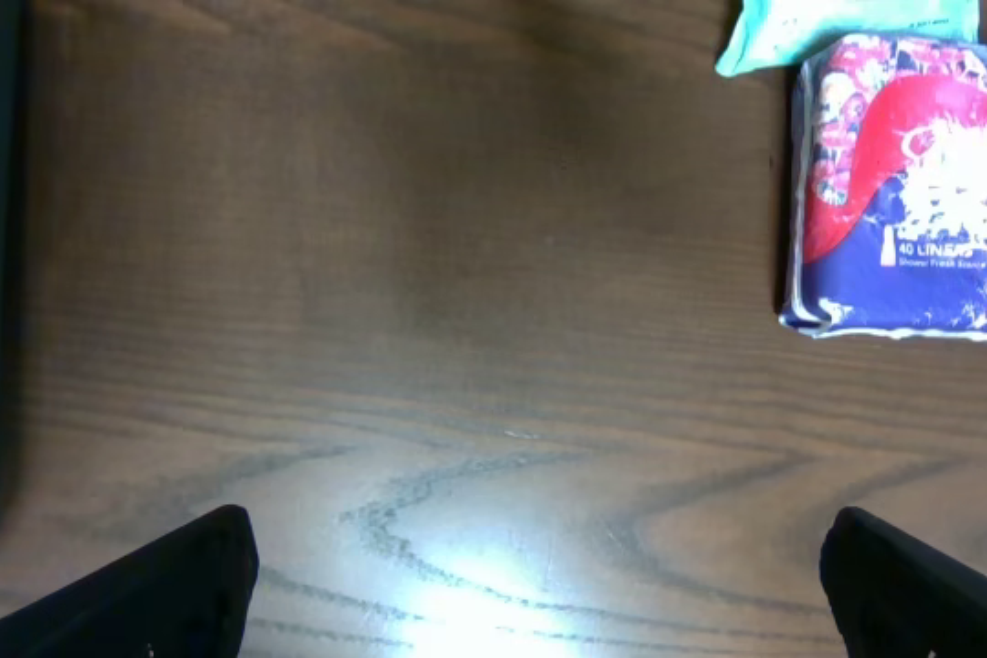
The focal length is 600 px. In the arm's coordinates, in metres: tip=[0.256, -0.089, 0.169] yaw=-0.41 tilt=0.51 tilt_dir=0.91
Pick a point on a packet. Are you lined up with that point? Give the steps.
Packet: at (949, 227)
Spot straight below the gripper: (481, 417)
Gap right in the image ≈ 0.184 m
Gap up in the image ≈ 0.082 m
Image right, in the arm's axes = (cos(yaw), sin(yaw)) = (cos(-0.41), sin(-0.41)) = (0.917, -0.399)
Image up, in the arm's axes = (-sin(yaw), cos(yaw)) = (0.399, 0.917)
Move = gap right · image right + gap up · image up = 0.184 · (0.917, -0.399) + 0.082 · (0.399, 0.917) = (0.201, 0.002) m
New position = tip + move = (0.256, -0.089) + (0.201, 0.002) = (0.457, -0.087) m
Distance to move = √(0.201² + 0.002²) = 0.201 m
Lined up (within 0.02 m)? 0.201 ≥ 0.02, so no
